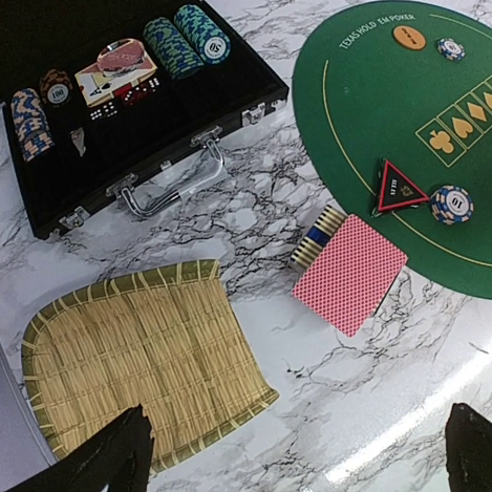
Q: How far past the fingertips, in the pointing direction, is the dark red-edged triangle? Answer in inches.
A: Roughly 10.7 inches ahead of the tips.
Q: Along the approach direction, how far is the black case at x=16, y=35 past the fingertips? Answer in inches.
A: Estimated 10.4 inches.
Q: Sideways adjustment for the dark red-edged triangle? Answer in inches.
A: 4.1 inches right.
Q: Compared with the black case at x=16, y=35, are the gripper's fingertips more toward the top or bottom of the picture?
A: The gripper's fingertips are closer to the bottom edge than the black case at x=16, y=35.
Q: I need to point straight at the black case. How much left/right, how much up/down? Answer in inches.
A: Approximately 12.0 inches left and 7.5 inches up.
